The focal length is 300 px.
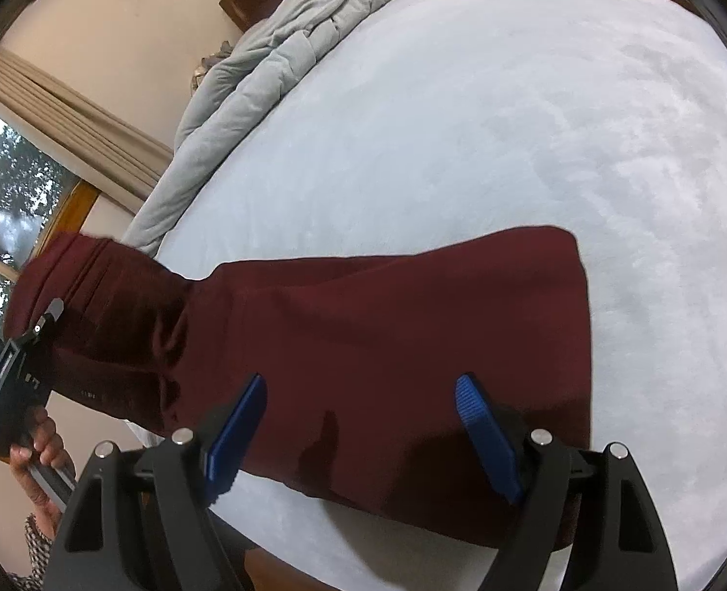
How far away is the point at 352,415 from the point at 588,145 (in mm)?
241

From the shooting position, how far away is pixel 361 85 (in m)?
0.42

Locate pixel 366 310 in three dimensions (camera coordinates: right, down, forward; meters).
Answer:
(0.002, 0.008, 0.163)

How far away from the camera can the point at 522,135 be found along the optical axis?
18.9 cm

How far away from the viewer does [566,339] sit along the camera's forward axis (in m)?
0.11

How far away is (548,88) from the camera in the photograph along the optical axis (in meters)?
0.19

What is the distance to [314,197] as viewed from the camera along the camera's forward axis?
323mm

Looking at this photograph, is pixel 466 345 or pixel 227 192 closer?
pixel 466 345

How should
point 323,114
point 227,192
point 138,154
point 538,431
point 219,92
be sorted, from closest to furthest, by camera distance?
point 538,431 → point 323,114 → point 227,192 → point 219,92 → point 138,154

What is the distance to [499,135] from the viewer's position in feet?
0.67

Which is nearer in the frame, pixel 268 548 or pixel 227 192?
pixel 268 548

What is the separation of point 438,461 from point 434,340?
5.8 centimetres

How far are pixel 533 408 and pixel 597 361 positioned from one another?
0.156 feet

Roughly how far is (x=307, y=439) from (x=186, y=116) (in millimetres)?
1147

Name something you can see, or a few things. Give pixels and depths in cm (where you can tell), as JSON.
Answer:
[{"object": "rumpled grey duvet", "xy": [243, 80], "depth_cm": 67.4}, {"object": "pale blue bed", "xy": [506, 128], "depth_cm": 20.1}, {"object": "curtained window", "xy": [10, 191]}]

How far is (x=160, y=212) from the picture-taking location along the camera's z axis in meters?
0.61

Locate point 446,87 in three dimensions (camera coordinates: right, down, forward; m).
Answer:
(0.097, -0.246, 0.280)

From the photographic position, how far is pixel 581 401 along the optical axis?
0.10 m
